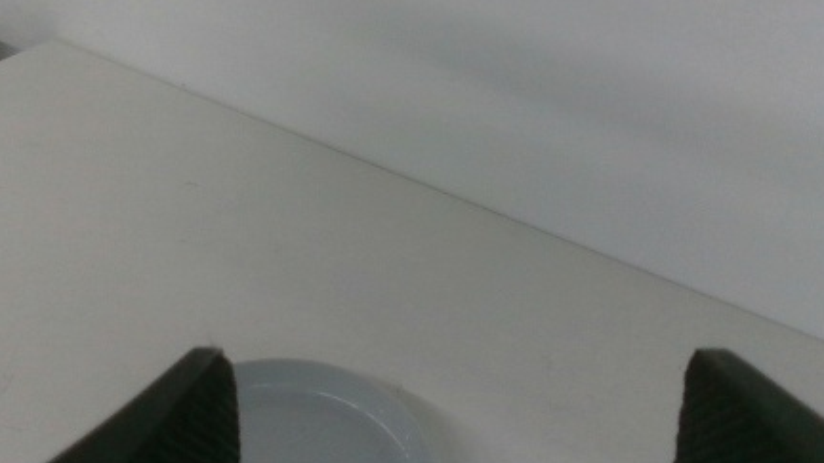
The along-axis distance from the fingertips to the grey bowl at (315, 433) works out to 0.34 m.
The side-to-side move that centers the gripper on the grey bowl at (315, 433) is 0.07 m to the left.
